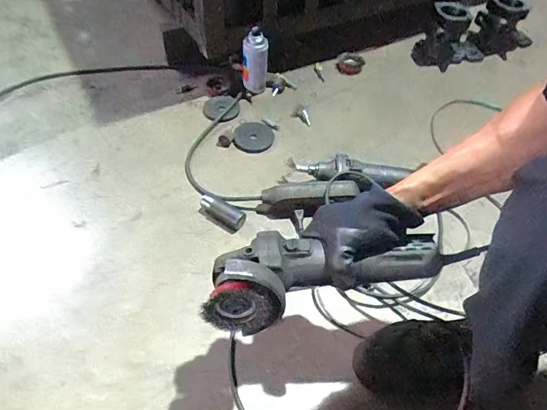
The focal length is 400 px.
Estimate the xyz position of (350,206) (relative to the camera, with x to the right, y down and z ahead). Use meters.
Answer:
(0.090, 0.001, 0.463)

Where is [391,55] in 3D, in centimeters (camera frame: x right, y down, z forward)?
(33.3, -42.2, 112.6)

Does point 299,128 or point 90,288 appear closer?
point 90,288

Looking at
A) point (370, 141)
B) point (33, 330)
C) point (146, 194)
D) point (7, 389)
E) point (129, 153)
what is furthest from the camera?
point (370, 141)

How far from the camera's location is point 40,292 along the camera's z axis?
0.652 meters

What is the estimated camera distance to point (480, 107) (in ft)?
3.361

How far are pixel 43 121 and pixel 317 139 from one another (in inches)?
24.73

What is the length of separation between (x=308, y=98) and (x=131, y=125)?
1.382 ft

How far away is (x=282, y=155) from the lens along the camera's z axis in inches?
35.16

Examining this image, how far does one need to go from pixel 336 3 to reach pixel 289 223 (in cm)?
71.3

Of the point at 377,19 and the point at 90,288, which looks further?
the point at 377,19

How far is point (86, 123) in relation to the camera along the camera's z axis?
3.037 feet

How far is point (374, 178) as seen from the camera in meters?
0.783

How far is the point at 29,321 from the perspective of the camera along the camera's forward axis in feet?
2.053

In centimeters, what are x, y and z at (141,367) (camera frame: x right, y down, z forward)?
(-19.5, 23.9, 58.8)

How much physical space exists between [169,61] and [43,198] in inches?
18.42

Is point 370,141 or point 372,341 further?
point 370,141

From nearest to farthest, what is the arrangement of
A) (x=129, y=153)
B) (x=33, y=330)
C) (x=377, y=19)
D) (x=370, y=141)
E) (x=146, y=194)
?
(x=33, y=330) < (x=146, y=194) < (x=129, y=153) < (x=370, y=141) < (x=377, y=19)

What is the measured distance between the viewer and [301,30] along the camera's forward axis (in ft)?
3.462

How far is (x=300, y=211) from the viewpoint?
2.472 feet

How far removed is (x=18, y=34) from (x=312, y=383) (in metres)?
1.189

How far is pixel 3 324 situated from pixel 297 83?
0.816 metres

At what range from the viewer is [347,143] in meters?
0.943
